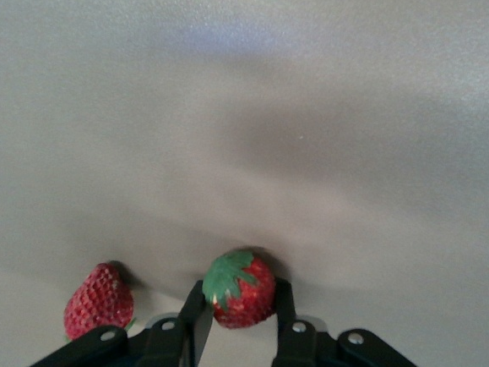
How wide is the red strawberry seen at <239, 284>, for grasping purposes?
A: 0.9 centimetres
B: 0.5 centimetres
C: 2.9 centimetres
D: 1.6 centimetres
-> C
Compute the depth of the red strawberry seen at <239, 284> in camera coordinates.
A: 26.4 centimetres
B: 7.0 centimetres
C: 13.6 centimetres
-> C
